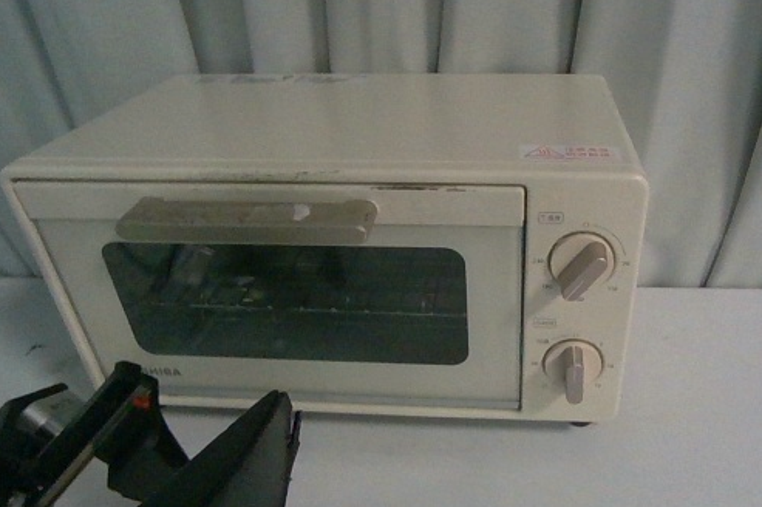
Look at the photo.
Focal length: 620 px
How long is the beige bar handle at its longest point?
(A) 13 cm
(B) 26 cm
A
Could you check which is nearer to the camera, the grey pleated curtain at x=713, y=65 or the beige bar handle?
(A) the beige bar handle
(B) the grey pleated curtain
A
